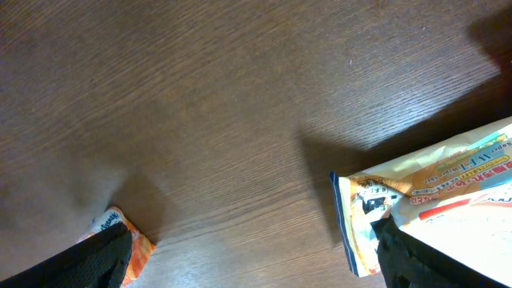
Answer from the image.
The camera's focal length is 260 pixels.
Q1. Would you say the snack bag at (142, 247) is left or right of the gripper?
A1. Pretty sure it's left.

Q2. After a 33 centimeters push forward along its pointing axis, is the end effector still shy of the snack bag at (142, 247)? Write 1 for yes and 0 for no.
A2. 0

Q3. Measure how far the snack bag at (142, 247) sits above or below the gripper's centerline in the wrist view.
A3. Around 17.4 centimeters down, I think.

